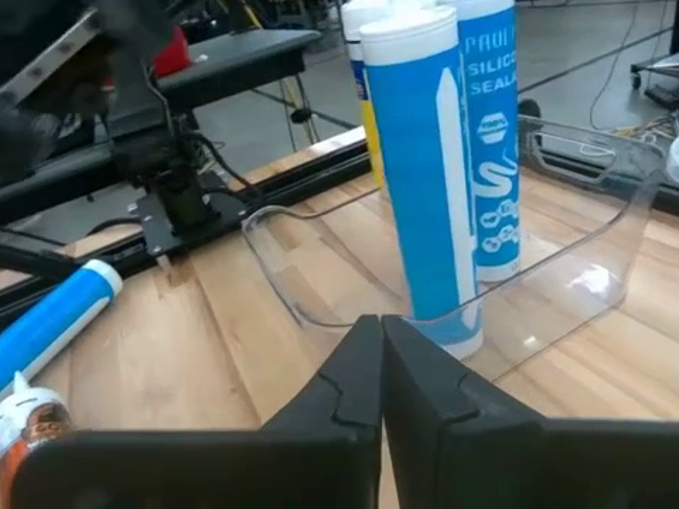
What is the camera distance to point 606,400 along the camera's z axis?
27.0cm

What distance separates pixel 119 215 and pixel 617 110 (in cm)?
277.0

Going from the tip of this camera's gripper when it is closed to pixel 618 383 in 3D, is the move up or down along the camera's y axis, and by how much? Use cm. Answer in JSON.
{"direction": "down", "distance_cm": 6.0}

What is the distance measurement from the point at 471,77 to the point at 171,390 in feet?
1.05

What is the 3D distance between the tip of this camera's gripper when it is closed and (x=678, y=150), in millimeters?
175

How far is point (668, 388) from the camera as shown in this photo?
0.27 meters

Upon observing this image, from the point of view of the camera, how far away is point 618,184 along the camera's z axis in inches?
12.87

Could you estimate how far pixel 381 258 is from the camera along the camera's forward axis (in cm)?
45.0

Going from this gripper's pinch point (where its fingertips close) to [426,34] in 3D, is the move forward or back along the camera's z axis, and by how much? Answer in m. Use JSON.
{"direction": "forward", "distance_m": 0.099}

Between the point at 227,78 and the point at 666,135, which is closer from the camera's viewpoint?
the point at 227,78

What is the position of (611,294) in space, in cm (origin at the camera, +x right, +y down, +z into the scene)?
(19.3, 2.9, 32.3)

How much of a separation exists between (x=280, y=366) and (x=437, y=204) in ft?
0.61

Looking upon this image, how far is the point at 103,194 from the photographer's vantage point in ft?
2.73

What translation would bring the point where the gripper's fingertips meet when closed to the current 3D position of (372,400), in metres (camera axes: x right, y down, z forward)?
(-0.005, 0.002, -0.044)

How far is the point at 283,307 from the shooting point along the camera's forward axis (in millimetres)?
422

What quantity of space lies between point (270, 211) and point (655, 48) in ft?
12.30

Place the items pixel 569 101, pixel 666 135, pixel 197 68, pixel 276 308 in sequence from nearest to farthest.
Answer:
pixel 276 308 < pixel 197 68 < pixel 666 135 < pixel 569 101

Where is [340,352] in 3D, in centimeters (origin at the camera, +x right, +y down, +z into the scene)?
(0.0, 1.8, 8.3)

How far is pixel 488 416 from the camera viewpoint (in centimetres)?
6.0

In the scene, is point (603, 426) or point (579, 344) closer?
point (603, 426)

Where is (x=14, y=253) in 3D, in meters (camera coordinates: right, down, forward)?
(-0.346, -0.001, 0.482)

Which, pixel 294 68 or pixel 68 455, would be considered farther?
pixel 294 68

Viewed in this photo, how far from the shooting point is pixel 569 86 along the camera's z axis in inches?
119.55

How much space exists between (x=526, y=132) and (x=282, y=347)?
0.908 feet

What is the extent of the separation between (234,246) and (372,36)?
369 mm

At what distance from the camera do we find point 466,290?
28.9 centimetres

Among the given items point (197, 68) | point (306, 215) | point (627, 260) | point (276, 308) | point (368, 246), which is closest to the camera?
point (627, 260)
